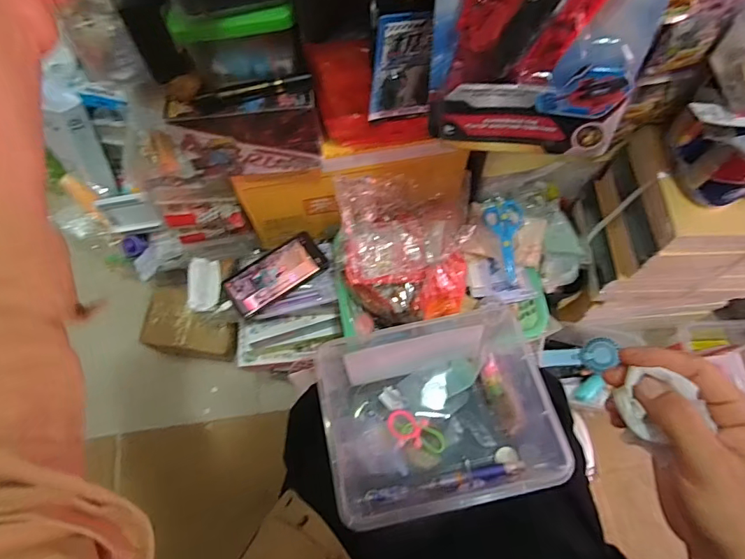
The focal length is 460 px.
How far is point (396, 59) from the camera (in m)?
0.460
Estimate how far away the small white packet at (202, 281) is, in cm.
77.4
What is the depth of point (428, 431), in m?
0.379
